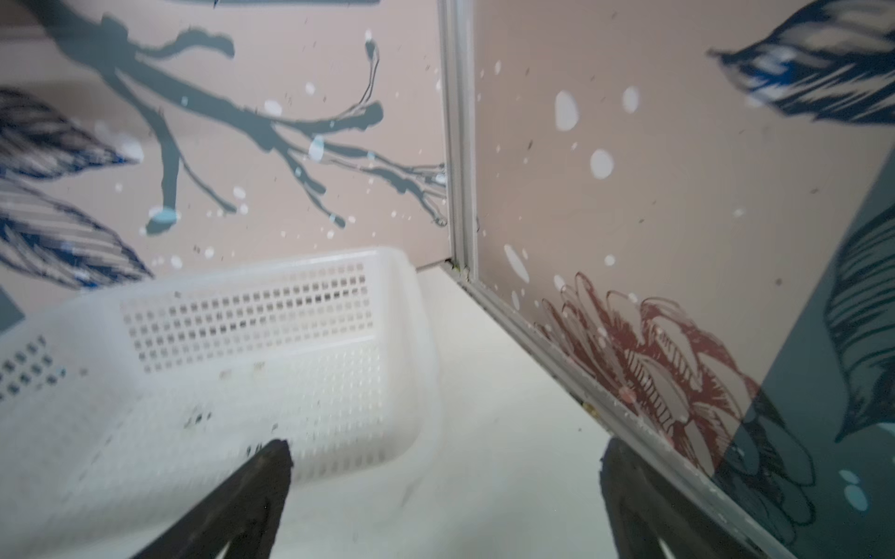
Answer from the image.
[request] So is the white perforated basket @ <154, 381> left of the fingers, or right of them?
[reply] Left, no doubt.
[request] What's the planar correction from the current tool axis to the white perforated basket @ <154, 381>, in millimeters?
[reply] You'd move 329 millimeters to the left and 168 millimeters down.
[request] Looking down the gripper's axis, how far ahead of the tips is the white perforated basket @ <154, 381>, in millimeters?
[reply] Something like 200 millimeters.
